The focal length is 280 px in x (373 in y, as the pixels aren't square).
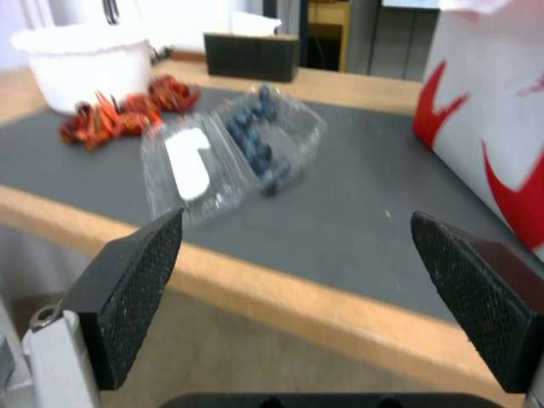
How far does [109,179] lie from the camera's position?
35.0 centimetres

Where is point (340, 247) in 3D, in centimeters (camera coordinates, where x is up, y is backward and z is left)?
(-3.1, -27.0, -6.7)

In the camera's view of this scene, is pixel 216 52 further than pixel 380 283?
Yes

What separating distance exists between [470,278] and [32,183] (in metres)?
0.447

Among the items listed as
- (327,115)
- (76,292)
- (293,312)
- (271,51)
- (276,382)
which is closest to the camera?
(76,292)

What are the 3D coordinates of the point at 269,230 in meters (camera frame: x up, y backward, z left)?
(-0.019, -0.287, 0.003)

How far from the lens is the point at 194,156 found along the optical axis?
341 mm

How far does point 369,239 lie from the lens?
27.8cm

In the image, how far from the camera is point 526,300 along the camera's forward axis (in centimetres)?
6.9

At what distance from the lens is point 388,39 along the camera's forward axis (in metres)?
2.385

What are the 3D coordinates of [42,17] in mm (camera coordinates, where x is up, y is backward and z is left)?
(448, -860, 727)

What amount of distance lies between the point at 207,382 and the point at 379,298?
905 millimetres

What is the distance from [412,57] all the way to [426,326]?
2.652m

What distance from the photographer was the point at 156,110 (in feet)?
1.558

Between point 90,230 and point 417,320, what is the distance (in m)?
0.314

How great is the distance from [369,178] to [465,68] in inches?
5.70

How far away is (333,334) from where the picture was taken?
214 millimetres

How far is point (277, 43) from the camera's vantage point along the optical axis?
25.21 inches

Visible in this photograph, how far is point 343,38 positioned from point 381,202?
223.3 cm

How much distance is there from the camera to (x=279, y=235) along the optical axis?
28.1 cm

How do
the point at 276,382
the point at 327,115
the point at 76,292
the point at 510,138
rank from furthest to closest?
the point at 276,382, the point at 327,115, the point at 510,138, the point at 76,292

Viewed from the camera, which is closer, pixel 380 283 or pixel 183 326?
pixel 380 283

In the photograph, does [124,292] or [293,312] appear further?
[293,312]
